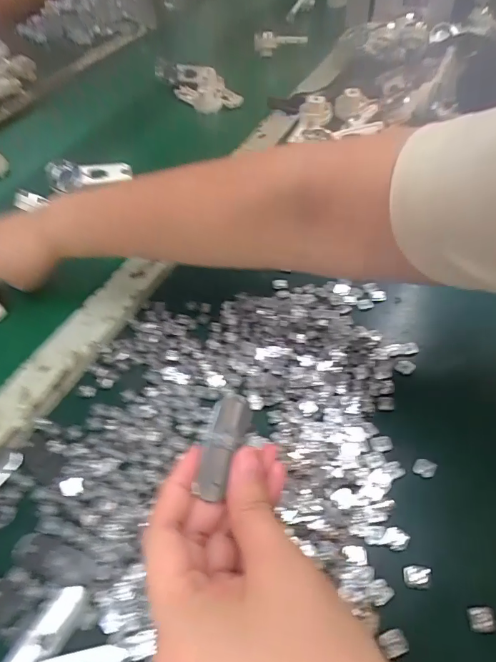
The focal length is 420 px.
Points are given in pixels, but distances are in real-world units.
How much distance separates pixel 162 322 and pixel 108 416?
9.1cm

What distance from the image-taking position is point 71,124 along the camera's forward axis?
71.3cm

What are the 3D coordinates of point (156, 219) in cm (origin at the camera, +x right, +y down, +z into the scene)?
(-6.7, -8.1, 30.3)

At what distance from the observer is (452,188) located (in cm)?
20.2

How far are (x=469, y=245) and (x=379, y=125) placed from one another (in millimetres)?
315

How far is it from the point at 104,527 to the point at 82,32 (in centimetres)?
91.1

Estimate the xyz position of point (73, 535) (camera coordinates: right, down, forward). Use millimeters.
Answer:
(-109, 128, 261)

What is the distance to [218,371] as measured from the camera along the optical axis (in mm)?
328

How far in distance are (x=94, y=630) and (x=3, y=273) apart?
0.28 m

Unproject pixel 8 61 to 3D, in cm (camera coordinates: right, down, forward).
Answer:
(-40.5, -45.8, 70.8)

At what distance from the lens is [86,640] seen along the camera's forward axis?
22.7 cm

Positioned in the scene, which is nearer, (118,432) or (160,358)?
(118,432)

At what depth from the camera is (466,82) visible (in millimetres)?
528

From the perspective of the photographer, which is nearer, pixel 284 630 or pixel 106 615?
pixel 284 630

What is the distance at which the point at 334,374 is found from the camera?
0.32 meters

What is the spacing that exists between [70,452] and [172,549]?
0.17 meters

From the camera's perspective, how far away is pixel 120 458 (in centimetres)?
29.1

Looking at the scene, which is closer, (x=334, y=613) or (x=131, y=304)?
(x=334, y=613)

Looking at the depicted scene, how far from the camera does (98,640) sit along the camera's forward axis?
226mm

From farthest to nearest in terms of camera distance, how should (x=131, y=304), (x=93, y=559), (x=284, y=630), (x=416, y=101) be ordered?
(x=416, y=101) → (x=131, y=304) → (x=93, y=559) → (x=284, y=630)

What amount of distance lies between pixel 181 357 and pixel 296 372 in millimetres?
93

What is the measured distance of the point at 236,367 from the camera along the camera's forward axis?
12.89 inches

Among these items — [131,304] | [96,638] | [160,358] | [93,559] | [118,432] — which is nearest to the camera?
[96,638]
